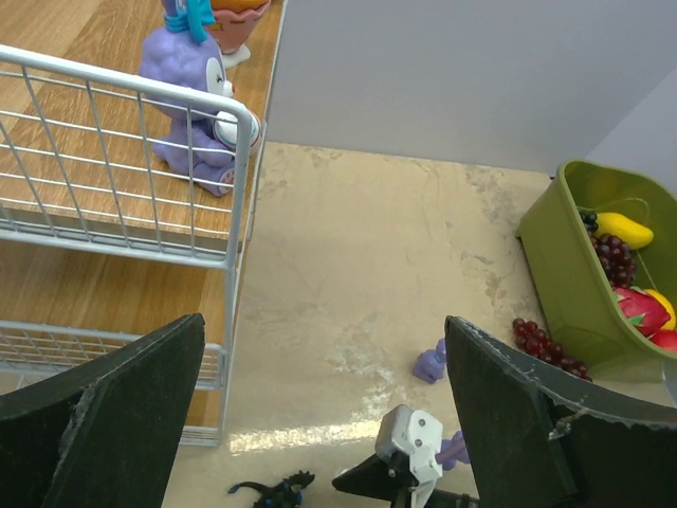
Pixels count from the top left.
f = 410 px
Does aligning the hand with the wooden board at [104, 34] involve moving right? No
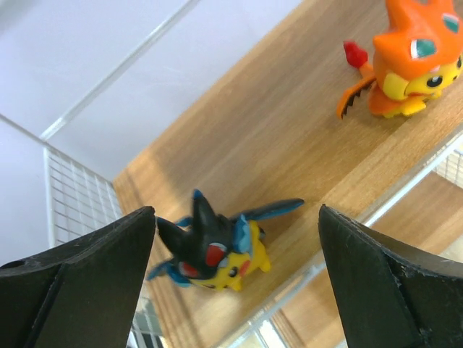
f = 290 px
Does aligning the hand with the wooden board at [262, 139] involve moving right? Yes
